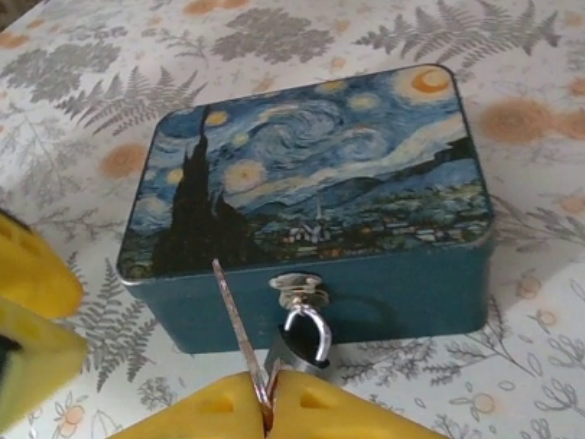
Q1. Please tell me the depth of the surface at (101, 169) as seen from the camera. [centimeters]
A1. 44.5 centimeters

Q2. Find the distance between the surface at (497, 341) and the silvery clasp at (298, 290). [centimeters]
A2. 10.4 centimeters

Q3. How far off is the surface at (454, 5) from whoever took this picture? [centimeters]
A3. 48.4 centimeters

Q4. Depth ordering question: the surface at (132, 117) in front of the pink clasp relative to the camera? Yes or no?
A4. I don't see the pink clasp anywhere in the frame.

